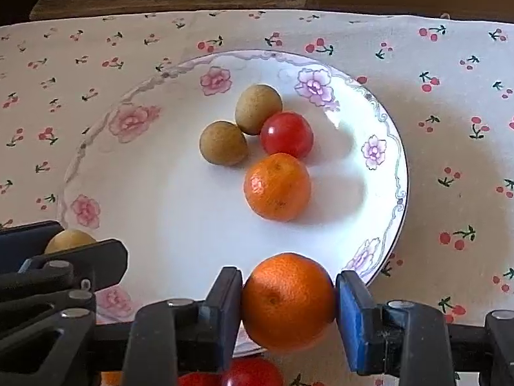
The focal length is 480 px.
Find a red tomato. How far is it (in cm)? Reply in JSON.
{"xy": [287, 132], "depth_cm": 25.5}
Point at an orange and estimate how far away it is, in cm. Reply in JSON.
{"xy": [287, 295], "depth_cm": 13.2}
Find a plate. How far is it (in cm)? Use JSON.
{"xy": [139, 184], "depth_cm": 27.1}
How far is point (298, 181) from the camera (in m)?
0.236
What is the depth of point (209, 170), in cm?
27.4
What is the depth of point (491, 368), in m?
0.080
